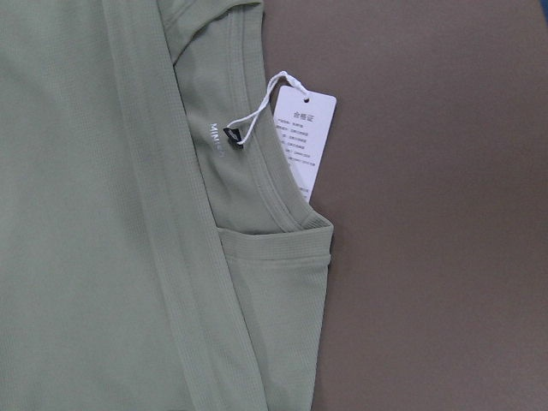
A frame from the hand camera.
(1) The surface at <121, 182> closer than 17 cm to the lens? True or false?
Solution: False
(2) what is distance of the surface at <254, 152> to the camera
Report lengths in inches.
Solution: 10.9 in
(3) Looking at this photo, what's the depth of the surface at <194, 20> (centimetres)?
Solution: 28.0 cm
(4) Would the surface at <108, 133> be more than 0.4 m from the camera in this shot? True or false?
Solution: False
